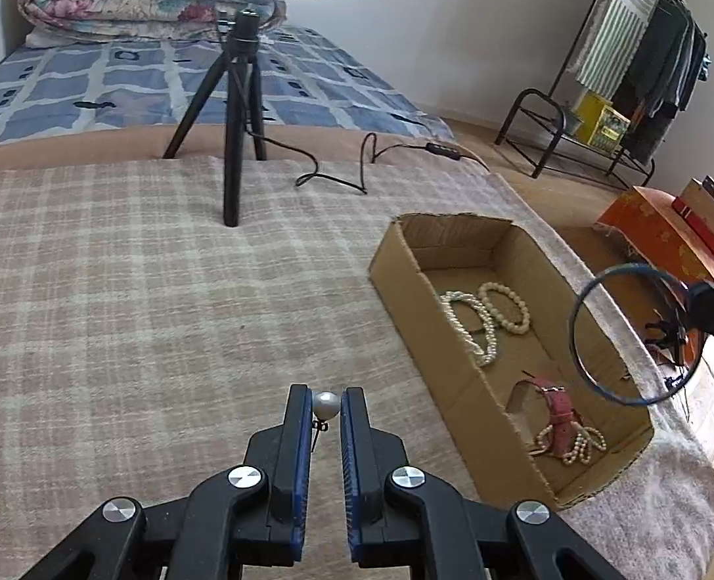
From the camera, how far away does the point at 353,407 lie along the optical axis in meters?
0.11

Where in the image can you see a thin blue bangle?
(634, 335)

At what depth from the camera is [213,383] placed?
0.810 ft

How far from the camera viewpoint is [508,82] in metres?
1.96

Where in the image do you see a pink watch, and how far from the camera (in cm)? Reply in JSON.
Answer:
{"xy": [555, 407], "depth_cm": 24.0}

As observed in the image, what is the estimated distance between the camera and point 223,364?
259 millimetres

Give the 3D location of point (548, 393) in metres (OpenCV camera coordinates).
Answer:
(0.132, 0.069, 0.248)

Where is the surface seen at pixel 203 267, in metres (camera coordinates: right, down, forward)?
(-0.125, -0.019, 0.314)

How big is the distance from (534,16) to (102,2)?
6.624ft

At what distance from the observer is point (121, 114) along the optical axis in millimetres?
468

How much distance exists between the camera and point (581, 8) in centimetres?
167.5

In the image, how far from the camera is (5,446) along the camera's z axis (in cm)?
15.8

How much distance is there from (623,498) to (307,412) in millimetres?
350

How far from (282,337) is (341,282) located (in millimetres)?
84

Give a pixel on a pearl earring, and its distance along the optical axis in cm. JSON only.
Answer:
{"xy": [325, 405], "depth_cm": 11.7}

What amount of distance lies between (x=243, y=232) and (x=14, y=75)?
73.1 cm

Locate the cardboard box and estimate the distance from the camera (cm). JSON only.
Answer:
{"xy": [397, 282], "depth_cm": 31.9}

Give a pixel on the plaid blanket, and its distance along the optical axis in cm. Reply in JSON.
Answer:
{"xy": [59, 302], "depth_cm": 23.9}

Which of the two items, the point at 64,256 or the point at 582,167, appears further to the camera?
the point at 582,167

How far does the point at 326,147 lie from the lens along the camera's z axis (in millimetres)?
529

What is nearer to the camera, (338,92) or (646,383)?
(646,383)

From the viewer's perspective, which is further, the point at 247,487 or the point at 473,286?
the point at 473,286
